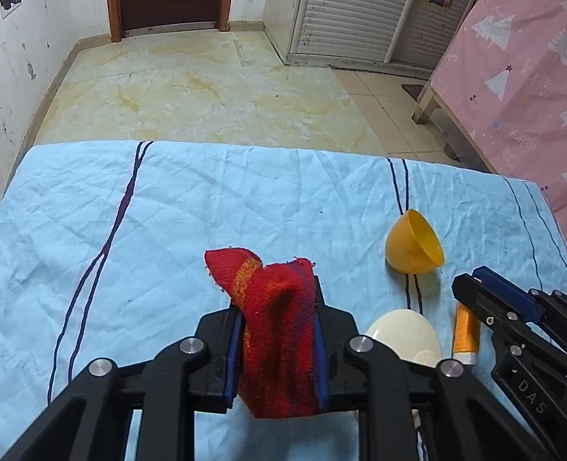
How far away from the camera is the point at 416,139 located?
1533 mm

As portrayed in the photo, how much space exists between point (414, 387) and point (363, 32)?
2046 millimetres

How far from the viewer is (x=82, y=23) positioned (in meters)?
1.401

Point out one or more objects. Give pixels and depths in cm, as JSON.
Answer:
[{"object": "tabletop", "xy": [186, 219], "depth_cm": 18.4}]

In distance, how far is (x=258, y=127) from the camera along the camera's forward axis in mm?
1339

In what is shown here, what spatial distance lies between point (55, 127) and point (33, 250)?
1516mm

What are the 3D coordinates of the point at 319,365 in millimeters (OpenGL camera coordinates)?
(10, -37, -77)

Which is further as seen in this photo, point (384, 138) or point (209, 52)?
point (209, 52)

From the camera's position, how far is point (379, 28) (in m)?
1.556

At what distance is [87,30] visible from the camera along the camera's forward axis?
146.9cm

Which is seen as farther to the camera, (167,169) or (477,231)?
(477,231)

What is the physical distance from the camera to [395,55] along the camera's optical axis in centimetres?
180.8

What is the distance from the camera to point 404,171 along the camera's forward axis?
0.241 metres

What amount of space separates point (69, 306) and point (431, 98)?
5.900 feet

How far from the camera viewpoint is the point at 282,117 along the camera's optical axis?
140.7 cm

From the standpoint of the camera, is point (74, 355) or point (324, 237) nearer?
point (74, 355)

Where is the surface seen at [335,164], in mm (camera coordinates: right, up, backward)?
(41, 51, -231)

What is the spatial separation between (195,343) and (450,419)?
70 millimetres
